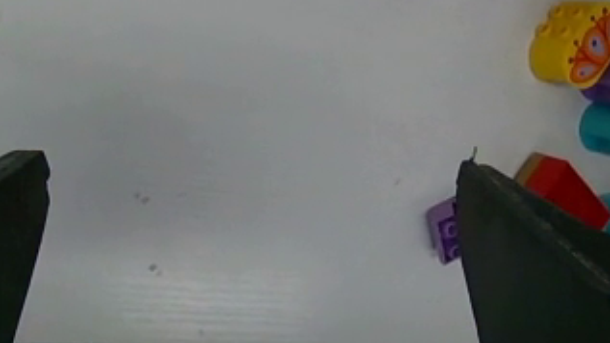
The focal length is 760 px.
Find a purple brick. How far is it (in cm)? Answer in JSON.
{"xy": [441, 218], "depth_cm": 47.6}
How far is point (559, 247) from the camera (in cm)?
9.6
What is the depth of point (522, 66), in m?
0.510
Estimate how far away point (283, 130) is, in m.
0.436
